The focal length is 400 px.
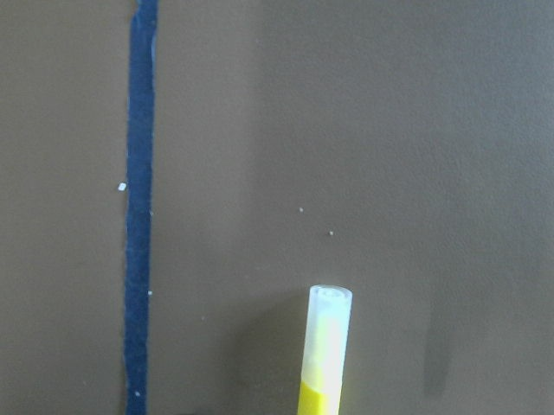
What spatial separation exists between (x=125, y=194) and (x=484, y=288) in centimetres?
14.3

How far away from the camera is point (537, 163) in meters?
0.147

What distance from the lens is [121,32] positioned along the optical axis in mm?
147

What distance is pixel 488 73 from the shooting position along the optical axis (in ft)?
0.471

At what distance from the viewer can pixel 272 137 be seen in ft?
0.490

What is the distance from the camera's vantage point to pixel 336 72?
146 millimetres

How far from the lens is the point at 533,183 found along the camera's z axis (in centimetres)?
14.8

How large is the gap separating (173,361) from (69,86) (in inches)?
4.54

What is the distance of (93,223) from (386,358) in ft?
0.419

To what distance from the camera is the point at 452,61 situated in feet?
0.471

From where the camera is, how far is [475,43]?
5.61 inches

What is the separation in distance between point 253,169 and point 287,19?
0.056m

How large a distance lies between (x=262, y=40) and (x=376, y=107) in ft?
0.158

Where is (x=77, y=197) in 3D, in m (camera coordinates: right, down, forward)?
(-0.078, -0.003, 0.156)

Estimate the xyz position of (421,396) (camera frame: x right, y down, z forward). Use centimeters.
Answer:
(5.8, 7.7, 16.1)

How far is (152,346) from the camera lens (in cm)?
16.3

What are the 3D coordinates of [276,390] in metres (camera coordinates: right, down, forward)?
(-0.001, 0.075, 0.163)

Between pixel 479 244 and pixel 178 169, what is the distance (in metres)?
0.118
